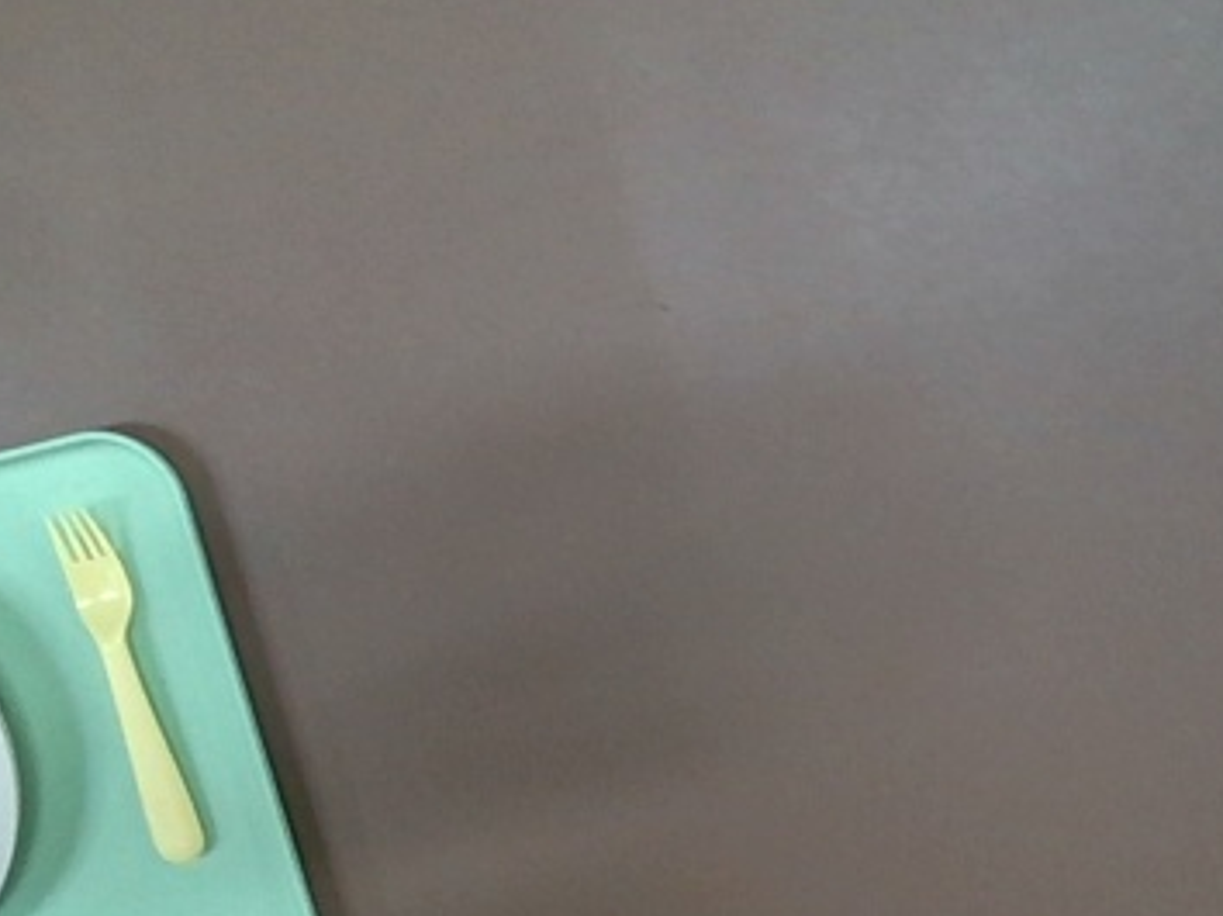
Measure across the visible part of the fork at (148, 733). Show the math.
Physical size ≈ 15.4 cm
Endpoints: (75, 513), (190, 857)
Size in pixels = √((190 − 75)² + (857 − 513)²) = 363 px
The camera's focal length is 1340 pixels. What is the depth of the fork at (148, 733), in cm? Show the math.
Depth = focal length × physical size ÷ size in pixels = 1340 × 15.4 ÷ 363 = 56.8 cm
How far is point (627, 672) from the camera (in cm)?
55.3
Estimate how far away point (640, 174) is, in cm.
50.7
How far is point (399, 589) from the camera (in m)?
0.55
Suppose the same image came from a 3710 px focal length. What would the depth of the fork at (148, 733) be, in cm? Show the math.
Depth = focal length × physical size ÷ size in pixels = 3710 × 15.4 ÷ 363 = 157.4 cm
